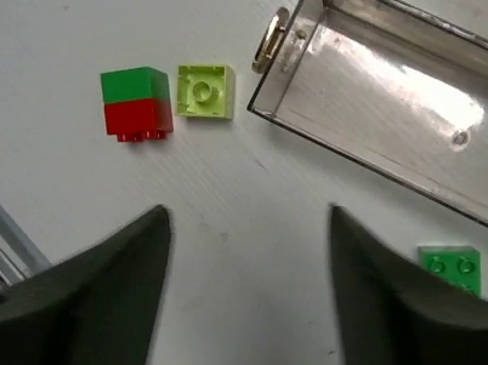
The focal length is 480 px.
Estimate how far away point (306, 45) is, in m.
0.296
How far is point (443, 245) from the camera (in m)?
0.290
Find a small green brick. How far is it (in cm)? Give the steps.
Pixel: (205, 86)
Endpoints: (178, 90), (234, 92)
Apparent size = √((234 - 178)² + (92 - 90)²) = 56 px
Actual size ≈ 3.5 cm
Distance = focal length × actual size / apparent size = 480 × 3.5 / 56 = 30.0 cm
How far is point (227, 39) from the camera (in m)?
0.307
